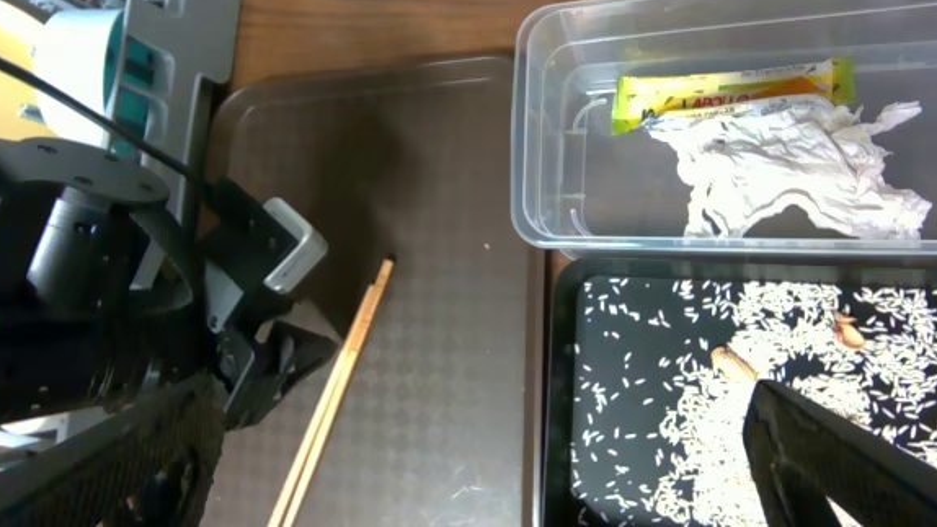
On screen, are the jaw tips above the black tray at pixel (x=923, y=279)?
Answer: no
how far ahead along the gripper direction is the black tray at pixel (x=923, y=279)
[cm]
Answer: 18.8
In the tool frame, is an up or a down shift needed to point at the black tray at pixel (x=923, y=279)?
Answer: down
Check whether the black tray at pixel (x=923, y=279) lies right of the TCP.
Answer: yes
